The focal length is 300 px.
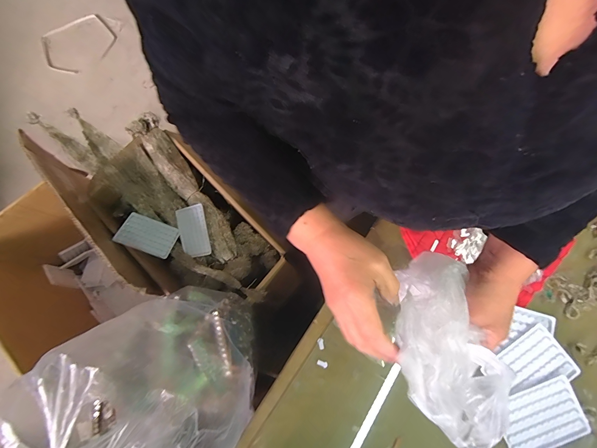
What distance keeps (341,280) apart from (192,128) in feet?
0.72

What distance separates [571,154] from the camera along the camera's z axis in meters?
0.18

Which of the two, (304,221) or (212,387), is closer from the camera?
(304,221)

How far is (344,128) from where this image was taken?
193 millimetres

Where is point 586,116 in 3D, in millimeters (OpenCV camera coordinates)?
(160, -60, 166)

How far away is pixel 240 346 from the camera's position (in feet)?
1.96

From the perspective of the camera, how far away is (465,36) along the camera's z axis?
5.73 inches

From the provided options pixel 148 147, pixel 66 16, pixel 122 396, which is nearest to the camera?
pixel 122 396

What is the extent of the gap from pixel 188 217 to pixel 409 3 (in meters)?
0.73

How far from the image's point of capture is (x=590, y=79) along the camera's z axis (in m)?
0.15

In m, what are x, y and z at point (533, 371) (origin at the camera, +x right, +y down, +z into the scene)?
(0.386, 0.242, 0.491)

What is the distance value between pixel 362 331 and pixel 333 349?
25.7cm

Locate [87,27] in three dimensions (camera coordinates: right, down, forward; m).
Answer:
(-1.058, -0.986, 1.505)

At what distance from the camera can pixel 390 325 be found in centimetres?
29.6

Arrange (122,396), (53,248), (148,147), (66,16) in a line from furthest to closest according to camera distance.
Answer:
(66,16)
(53,248)
(148,147)
(122,396)

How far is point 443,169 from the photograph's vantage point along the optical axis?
0.20 meters

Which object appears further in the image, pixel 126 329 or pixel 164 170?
pixel 164 170

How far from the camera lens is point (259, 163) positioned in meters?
0.32

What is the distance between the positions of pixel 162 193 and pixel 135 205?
73mm

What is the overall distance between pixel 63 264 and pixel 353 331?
4.022 ft

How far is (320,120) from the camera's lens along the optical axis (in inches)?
7.62

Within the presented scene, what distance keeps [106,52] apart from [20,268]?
1.11 metres

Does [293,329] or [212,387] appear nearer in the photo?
[212,387]
